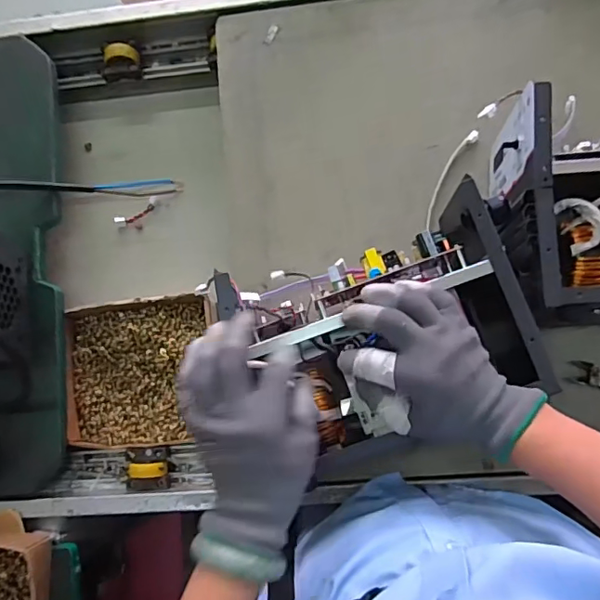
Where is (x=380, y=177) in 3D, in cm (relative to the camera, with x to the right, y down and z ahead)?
(9.5, -14.4, 65.8)

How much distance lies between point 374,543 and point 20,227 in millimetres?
551

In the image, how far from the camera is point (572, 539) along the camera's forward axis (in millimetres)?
413

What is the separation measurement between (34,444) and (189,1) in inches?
23.52

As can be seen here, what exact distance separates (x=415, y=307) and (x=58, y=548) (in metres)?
0.501

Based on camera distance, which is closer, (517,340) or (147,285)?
(517,340)

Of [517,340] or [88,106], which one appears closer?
[517,340]

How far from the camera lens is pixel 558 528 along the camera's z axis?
1.402 feet

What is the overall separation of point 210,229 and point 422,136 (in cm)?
30.5

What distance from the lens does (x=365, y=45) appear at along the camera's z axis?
27.07 inches

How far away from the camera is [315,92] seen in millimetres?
684

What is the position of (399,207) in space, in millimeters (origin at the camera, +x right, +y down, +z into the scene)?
(117, -106, 644)

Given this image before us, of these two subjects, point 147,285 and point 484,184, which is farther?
point 147,285

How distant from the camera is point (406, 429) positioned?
16.52 inches

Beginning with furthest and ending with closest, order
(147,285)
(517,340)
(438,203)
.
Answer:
(147,285) → (438,203) → (517,340)

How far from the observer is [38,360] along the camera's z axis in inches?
23.98

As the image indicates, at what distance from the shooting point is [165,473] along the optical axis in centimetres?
62.8

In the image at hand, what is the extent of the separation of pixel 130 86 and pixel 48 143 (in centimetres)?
14.7

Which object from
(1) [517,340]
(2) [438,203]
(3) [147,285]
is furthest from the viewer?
(3) [147,285]

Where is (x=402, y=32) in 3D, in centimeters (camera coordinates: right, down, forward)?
(12.3, -32.3, 68.5)

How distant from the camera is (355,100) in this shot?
679 millimetres

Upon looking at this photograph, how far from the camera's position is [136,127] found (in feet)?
2.532

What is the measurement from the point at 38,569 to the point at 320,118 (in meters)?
0.631
